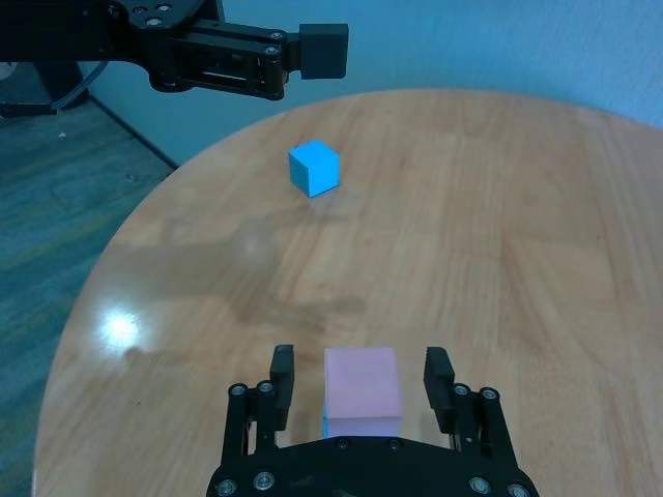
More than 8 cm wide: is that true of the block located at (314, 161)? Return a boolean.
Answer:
false
